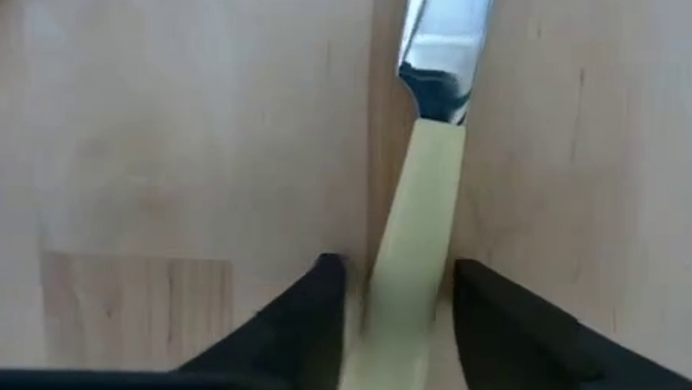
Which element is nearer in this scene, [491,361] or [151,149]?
[491,361]

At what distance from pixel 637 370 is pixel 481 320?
2.8 cm

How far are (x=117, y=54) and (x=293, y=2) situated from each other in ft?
0.12

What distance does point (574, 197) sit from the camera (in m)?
0.10

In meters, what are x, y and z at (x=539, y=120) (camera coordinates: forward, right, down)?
(0.097, 0.038, -0.015)

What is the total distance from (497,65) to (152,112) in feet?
0.23

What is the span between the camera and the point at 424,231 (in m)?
0.09

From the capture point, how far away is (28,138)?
0.10m

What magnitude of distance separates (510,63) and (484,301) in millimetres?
46

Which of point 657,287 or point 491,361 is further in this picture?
point 657,287

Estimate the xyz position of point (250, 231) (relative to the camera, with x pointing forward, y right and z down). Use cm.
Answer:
(10.5, -2.0, 0.8)

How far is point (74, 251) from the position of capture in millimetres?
107

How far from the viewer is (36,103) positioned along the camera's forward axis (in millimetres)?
101

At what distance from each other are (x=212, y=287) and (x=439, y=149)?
0.06 metres

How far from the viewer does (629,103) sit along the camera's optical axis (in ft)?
0.31

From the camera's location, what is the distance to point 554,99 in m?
0.10

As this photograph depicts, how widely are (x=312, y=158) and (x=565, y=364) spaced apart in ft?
0.20

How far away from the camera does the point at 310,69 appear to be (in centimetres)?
9.7

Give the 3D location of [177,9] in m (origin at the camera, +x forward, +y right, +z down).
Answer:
(0.096, -0.032, -0.036)

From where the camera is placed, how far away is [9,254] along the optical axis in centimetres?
10.8

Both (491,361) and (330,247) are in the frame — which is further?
(330,247)
